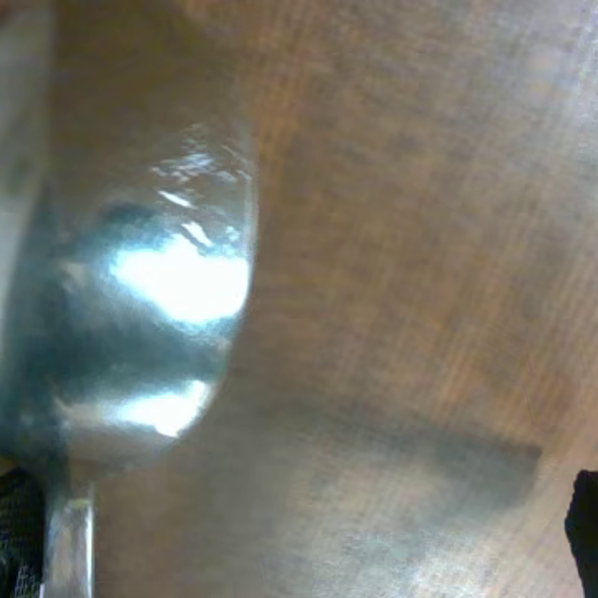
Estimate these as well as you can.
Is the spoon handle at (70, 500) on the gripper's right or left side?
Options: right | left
left
